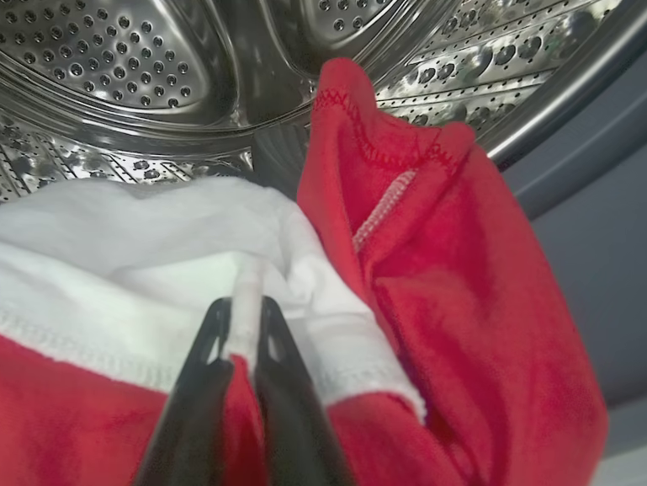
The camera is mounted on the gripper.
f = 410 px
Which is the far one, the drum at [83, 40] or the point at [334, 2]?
The point at [334, 2]
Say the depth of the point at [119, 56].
30.7 centimetres
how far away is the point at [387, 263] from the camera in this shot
12.1 centimetres
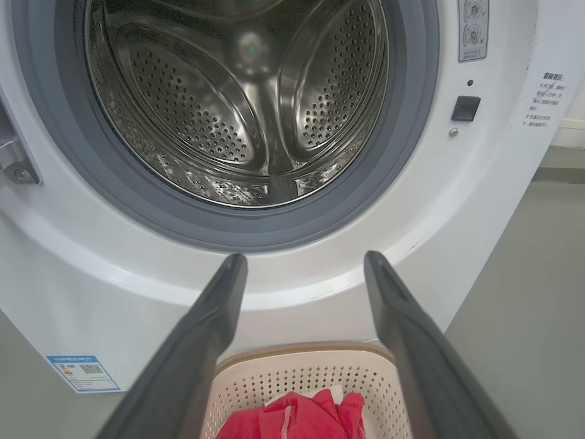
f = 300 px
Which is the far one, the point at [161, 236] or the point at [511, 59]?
The point at [161, 236]
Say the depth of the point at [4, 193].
26.3 centimetres
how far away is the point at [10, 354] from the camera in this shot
54.2 centimetres
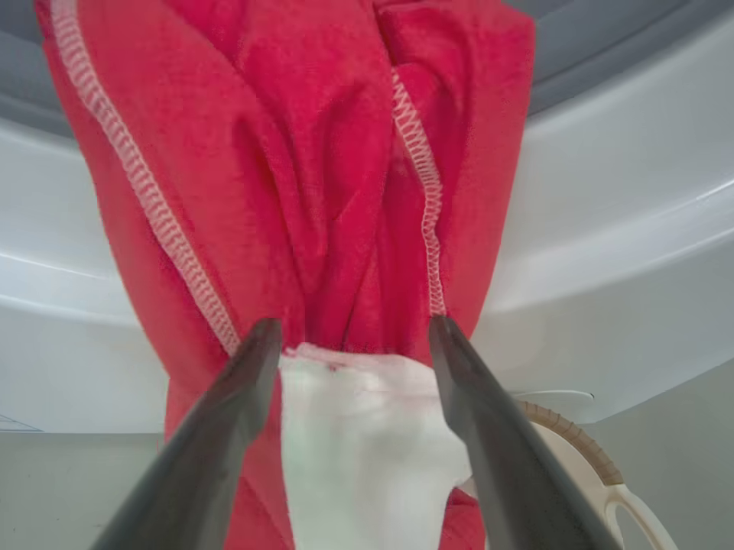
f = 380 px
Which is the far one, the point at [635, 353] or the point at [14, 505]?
The point at [14, 505]
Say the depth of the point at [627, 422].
42.3 centimetres
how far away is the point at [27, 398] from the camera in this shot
25.8 centimetres
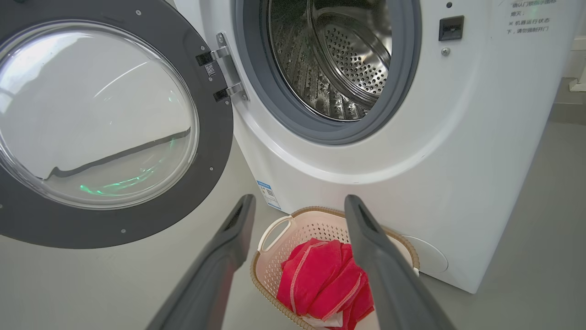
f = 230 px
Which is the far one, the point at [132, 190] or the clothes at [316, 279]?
The point at [132, 190]
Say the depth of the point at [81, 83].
35.2 centimetres
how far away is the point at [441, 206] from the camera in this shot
33.2 centimetres
